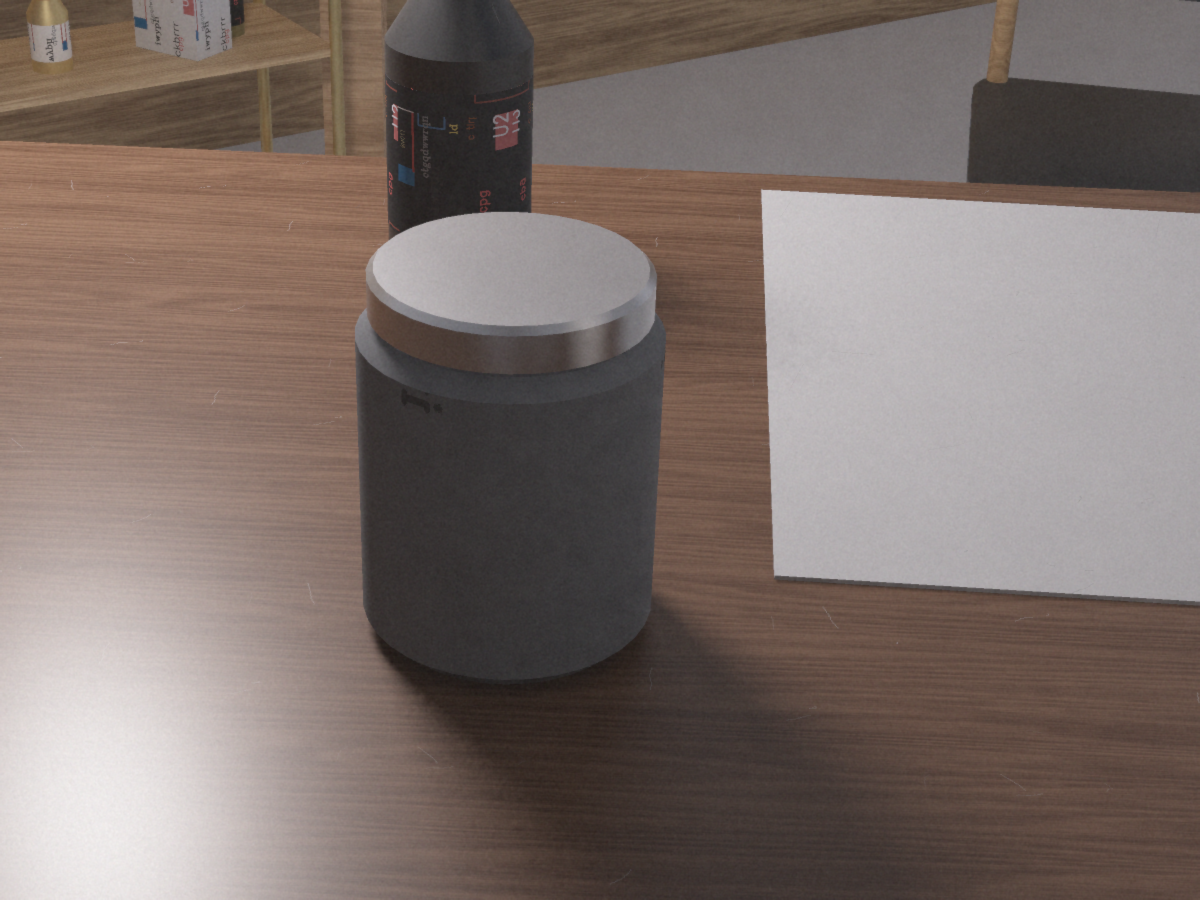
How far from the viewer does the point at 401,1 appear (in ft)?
11.829

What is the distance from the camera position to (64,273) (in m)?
0.789

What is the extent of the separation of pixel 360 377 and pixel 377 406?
0.039 feet

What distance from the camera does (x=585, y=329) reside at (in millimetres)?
504

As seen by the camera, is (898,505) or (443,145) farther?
(443,145)

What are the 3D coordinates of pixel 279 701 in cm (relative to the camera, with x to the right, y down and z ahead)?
(-9.0, 7.1, 54.6)

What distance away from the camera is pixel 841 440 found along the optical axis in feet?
2.251

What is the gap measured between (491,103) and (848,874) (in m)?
0.380

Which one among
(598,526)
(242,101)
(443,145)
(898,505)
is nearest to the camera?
(598,526)

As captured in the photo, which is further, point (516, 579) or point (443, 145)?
point (443, 145)

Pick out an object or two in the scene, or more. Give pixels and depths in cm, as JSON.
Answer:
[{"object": "jar", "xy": [508, 444], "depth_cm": 51.0}]

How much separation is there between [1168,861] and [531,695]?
7.02 inches

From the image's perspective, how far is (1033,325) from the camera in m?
0.774

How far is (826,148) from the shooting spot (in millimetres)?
3628

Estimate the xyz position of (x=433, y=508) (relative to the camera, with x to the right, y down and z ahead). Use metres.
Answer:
(-0.045, 0.016, 0.525)

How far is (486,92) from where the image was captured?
0.759m

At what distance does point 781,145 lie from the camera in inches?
143.07

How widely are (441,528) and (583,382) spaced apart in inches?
2.27
